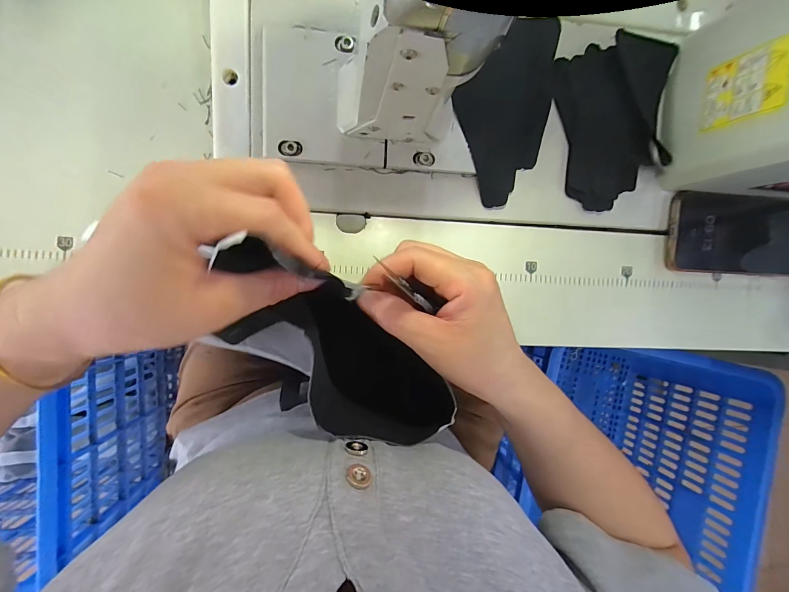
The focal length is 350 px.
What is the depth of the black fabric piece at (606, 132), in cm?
32.1
